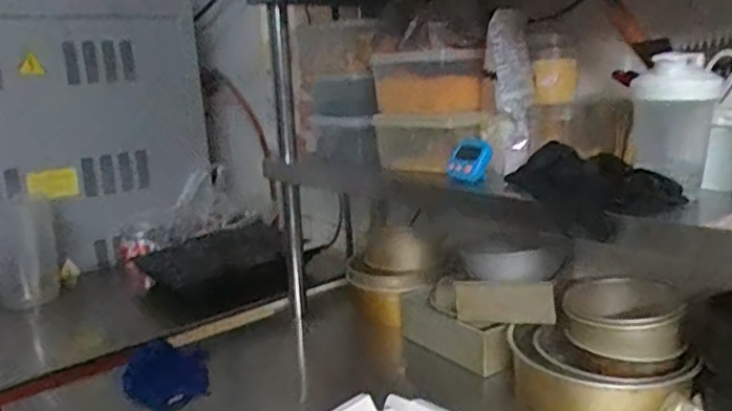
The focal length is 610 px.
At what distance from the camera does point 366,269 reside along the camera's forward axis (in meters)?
1.167

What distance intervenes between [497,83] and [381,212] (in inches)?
19.87

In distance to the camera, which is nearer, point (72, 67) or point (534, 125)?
point (534, 125)

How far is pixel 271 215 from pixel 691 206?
1.071m

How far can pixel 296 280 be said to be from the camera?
1.195m

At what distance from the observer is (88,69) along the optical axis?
4.978 ft

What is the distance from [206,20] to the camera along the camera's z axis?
1641mm

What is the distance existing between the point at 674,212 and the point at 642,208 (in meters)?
0.033

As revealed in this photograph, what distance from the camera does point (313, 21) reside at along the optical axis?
1.228 m

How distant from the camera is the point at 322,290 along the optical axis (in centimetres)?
135.6

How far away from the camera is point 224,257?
1.571m

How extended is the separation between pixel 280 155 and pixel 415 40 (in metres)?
0.365

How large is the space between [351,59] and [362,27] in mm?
56

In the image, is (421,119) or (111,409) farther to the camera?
(111,409)

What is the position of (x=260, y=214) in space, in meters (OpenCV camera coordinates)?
(-0.271, 0.023, 1.584)

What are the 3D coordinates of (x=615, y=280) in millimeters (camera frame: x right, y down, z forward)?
(372, 112, 919)

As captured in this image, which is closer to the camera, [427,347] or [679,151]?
[679,151]

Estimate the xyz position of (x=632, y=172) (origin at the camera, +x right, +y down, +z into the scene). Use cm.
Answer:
(31.1, -3.8, 71.7)

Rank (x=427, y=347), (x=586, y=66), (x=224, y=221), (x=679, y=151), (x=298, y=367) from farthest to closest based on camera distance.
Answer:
(x=224, y=221) > (x=298, y=367) > (x=427, y=347) > (x=586, y=66) > (x=679, y=151)

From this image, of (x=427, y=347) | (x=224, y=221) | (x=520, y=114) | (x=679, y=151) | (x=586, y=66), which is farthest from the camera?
(x=224, y=221)

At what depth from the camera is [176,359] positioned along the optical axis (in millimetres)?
1136

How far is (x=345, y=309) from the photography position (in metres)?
1.366

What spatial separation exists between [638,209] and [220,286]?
1.015 m
